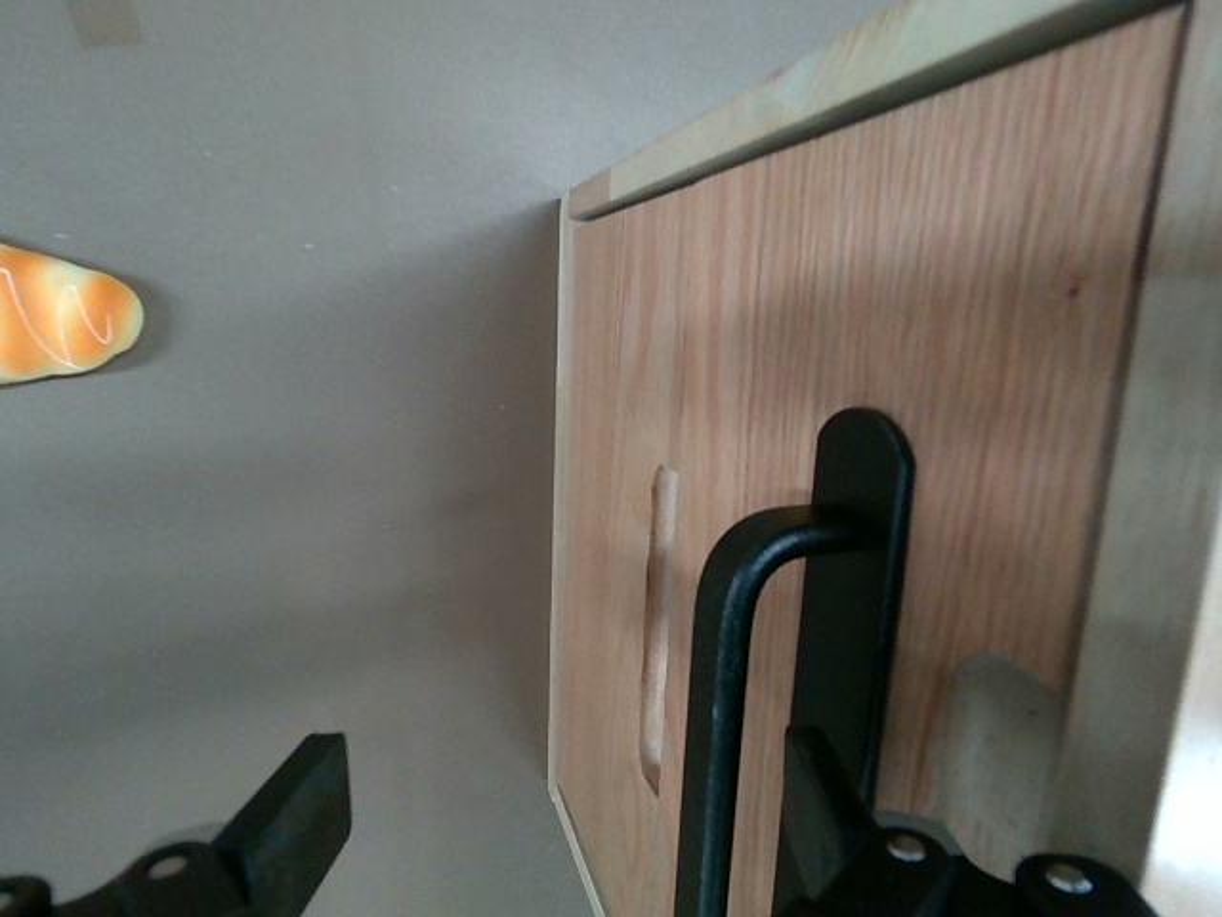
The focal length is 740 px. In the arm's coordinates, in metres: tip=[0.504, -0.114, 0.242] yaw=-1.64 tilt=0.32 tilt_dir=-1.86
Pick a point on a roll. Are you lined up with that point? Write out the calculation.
Roll: at (56, 316)
Going straight down, the gripper lands at: (448, 471)
Error right in the picture ≈ -0.150 m
Error up in the picture ≈ 0.083 m
Picture right, in the arm's axes = (cos(yaw), sin(yaw)) = (cos(-1.64), sin(-1.64)) = (-0.069, -0.998)
Picture up, in the arm's axes = (-sin(yaw), cos(yaw)) = (0.998, -0.069)
Move = error right × picture right + error up × picture up = -0.150 × (-0.069, -0.998) + 0.083 × (0.998, -0.069) = (0.093, 0.144) m
Target = tip + move = (0.504, -0.114) + (0.093, 0.144) = (0.597, 0.030) m
Length of the move = √(0.093² + 0.144²) = 0.171 m
Lined up (within 0.02 m)? 0.171 ≥ 0.02, so no
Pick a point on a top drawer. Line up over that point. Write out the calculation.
Top drawer: at (915, 344)
Going straight down, the gripper lands at: (448, 471)
Error right in the picture ≈ 0.062 m
Error up in the picture ≈ 0.079 m
Picture right, in the arm's axes = (cos(yaw), sin(yaw)) = (cos(-1.64), sin(-1.64)) = (-0.069, -0.998)
Picture up, in the arm's axes = (-sin(yaw), cos(yaw)) = (0.998, -0.069)
Move = error right × picture right + error up × picture up = 0.062 × (-0.069, -0.998) + 0.079 × (0.998, -0.069) = (0.075, -0.067) m
Target = tip + move = (0.504, -0.114) + (0.075, -0.067) = (0.579, -0.181) m
Length of the move = √(0.075² + (-0.067)²) = 0.101 m
Already lined up (within 0.02 m)? 0.101 ≥ 0.02, so no
